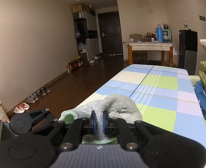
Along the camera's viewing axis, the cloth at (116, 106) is 152 millimeters out.
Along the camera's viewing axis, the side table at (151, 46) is 2045 millimeters out.
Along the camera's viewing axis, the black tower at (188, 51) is 1531 millimeters out.
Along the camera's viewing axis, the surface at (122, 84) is 508 millimeters out.
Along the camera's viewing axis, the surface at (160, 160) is 39 millimeters out.
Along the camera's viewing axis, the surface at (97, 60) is 4291 millimeters out.
